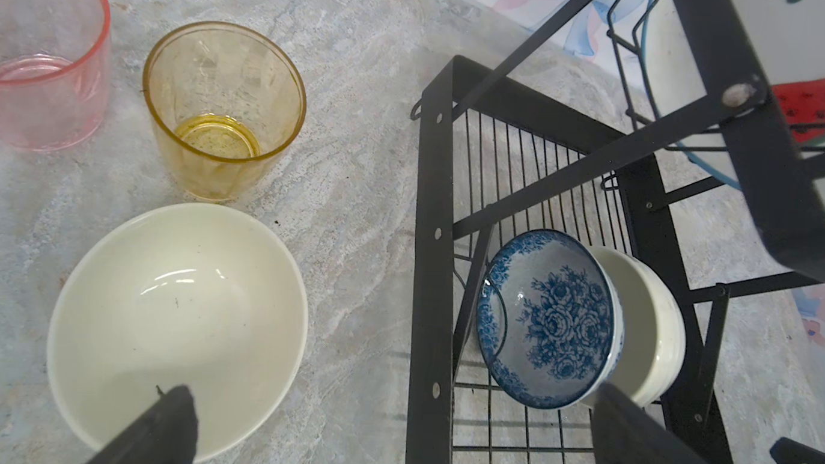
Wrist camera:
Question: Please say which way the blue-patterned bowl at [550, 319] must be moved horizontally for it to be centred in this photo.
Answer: left

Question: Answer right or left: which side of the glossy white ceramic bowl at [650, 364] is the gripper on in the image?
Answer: left

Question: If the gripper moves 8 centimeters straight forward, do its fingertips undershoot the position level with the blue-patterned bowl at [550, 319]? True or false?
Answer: True.

